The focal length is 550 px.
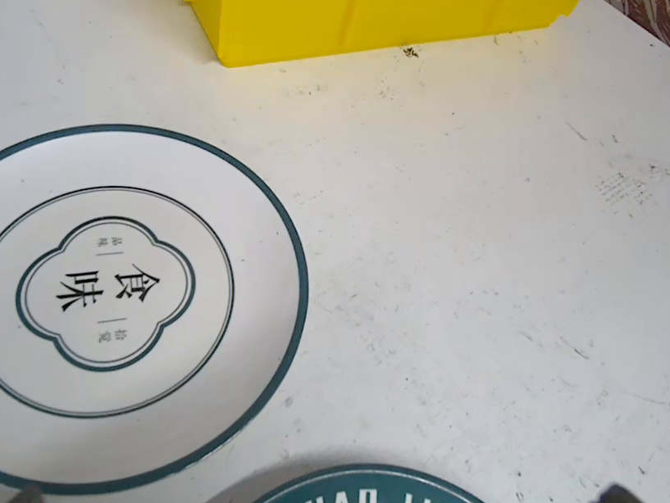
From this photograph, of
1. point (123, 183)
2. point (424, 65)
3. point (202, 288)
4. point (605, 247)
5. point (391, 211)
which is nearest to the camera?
point (202, 288)

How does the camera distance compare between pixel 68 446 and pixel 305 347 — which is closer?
pixel 68 446

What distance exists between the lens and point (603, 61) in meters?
0.51

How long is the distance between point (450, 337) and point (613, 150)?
0.772 feet

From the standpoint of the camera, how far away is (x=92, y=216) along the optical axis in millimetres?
283

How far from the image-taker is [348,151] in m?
0.36

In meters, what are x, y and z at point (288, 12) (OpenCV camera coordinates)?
(-0.032, -0.151, 0.358)

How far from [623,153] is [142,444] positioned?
394 mm

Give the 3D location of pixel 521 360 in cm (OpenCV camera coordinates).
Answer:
(10.0, 5.2, 30.6)

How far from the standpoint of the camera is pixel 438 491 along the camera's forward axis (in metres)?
0.24

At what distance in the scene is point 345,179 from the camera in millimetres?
348

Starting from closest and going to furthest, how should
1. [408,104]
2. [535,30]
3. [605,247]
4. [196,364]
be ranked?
[196,364]
[605,247]
[408,104]
[535,30]

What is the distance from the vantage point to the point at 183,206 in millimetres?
300

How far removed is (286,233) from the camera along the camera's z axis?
0.29 m

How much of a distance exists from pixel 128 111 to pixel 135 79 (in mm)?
30

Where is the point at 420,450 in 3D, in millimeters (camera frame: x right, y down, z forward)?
(39, 84, 266)

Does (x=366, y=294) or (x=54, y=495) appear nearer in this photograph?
(x=54, y=495)

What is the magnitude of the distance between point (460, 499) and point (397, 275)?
114 mm

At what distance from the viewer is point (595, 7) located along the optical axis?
571 mm

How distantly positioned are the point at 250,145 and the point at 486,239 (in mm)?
158

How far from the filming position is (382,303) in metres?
0.30

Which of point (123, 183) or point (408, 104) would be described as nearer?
point (123, 183)

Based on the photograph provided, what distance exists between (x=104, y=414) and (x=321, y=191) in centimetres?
16.8
